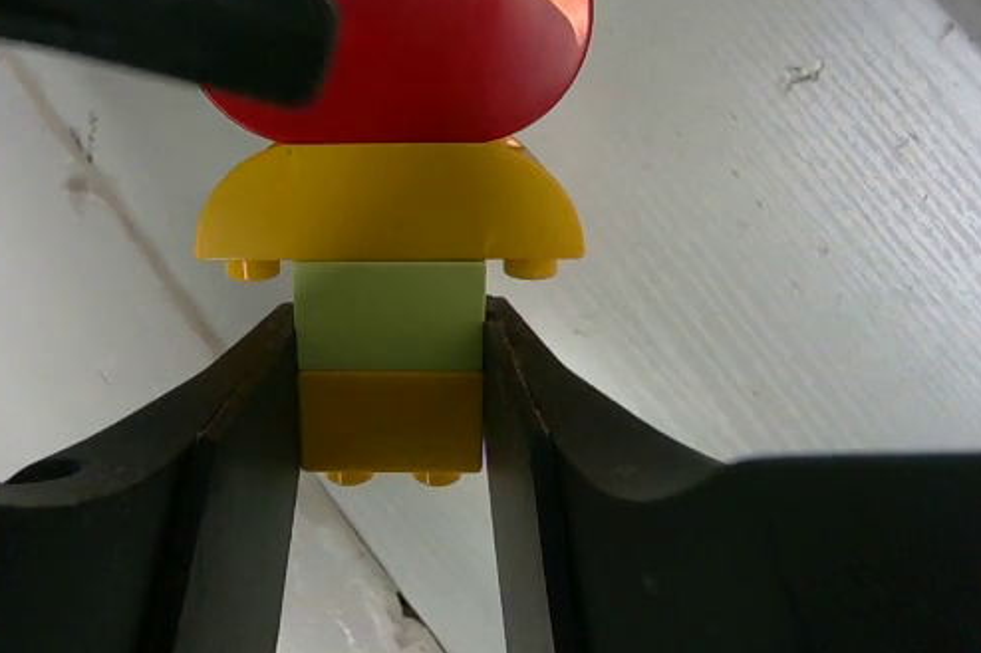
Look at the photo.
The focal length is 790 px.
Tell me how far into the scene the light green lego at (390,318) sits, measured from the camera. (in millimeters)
About 130 millimeters.
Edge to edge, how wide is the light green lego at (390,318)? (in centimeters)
About 1.8 centimeters.
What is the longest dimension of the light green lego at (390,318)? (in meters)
About 0.031 meters.
